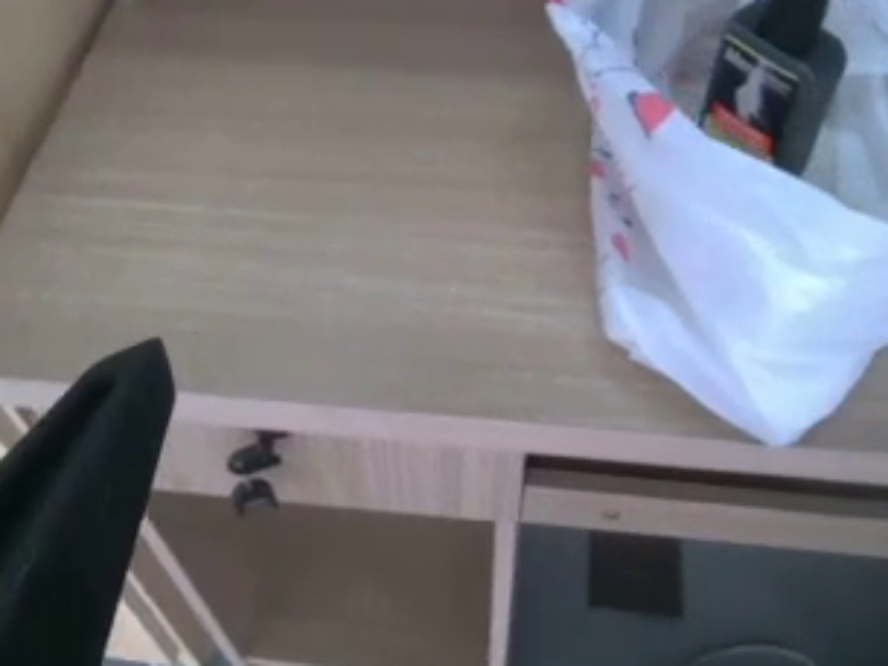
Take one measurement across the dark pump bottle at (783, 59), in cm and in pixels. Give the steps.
Actual size ≈ 6.4 cm
Edge pixels: (722, 40), (838, 77)
Apparent size = √((838 - 722)² + (77 - 40)²) = 122 px
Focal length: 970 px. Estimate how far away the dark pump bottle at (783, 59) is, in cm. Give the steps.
Distance from the camera = focal length × actual size / apparent size = 970 × 6.4 / 122 = 50.9 cm
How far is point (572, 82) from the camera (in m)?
0.642
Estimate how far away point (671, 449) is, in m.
0.497
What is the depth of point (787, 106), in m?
0.519
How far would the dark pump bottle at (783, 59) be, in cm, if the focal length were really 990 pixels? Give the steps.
Distance from the camera = focal length × actual size / apparent size = 990 × 6.4 / 122 = 51.9 cm
